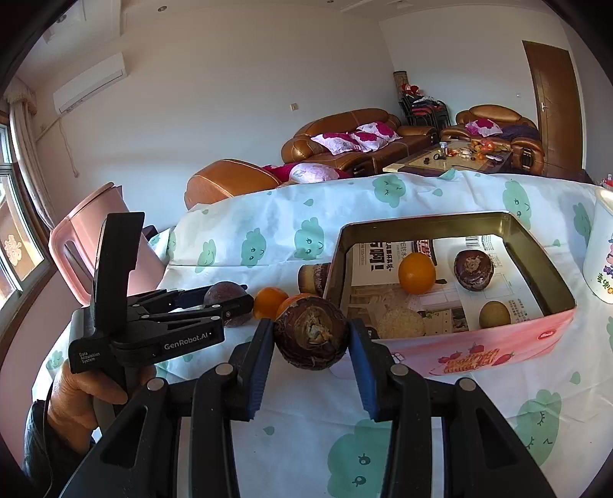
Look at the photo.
Looking at pixel 295,137 and the tin at 478,344, the camera sits closer to the tin at 478,344.
The distance from the camera to pixel 437,341 is five inches.
distance from pixel 232,163 to pixel 217,409 is roughly fifty-seven inches
